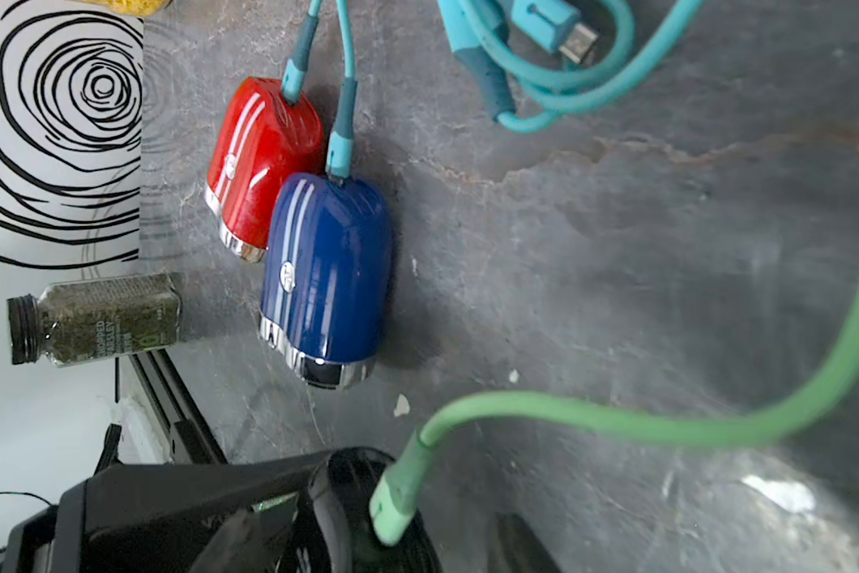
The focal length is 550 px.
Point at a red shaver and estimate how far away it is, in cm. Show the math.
Location: (273, 133)
Endpoints: (219, 220), (300, 96)
Apparent size = √((300 - 219)² + (220 - 96)²) = 148 px
Real size ≈ 6.2 cm
Distance = focal length × real size / apparent size = 550 × 6.2 / 148 = 23.0 cm
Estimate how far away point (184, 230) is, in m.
0.387
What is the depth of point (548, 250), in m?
0.146
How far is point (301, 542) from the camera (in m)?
0.138
